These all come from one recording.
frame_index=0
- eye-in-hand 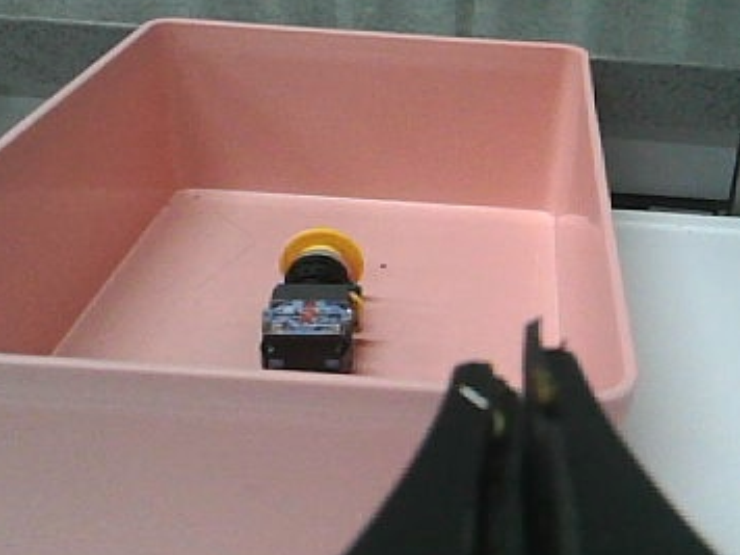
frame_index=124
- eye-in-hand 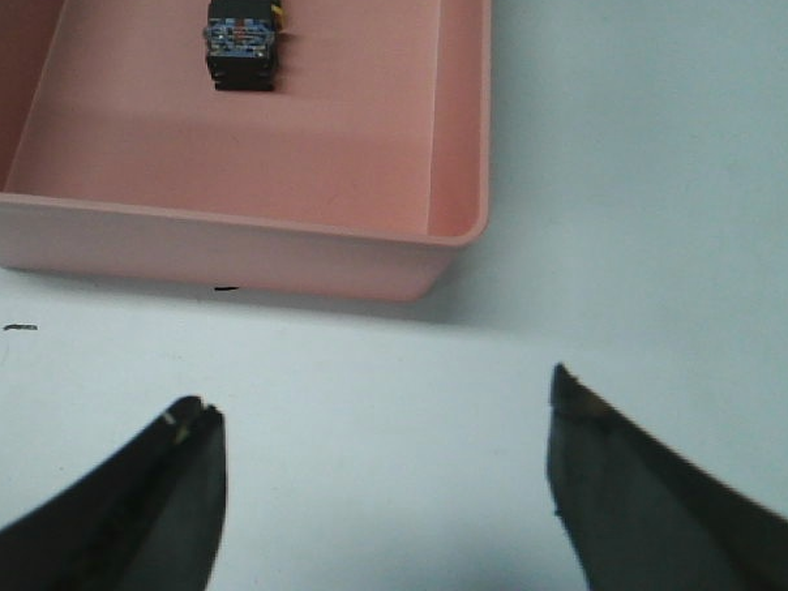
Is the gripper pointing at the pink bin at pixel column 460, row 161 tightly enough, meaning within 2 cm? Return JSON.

{"estimate": false}

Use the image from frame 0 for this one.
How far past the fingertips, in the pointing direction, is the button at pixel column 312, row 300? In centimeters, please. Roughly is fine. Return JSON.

{"estimate_cm": 29}

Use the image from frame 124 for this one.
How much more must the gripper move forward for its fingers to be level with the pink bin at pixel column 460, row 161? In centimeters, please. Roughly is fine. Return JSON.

{"estimate_cm": 18}

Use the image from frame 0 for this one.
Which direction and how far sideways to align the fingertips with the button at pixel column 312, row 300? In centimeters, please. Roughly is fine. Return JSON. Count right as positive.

{"right_cm": -8}

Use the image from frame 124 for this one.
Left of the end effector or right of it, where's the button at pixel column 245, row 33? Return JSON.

{"estimate": "left"}

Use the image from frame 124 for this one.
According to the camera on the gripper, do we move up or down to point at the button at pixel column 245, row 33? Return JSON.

{"estimate": "up"}

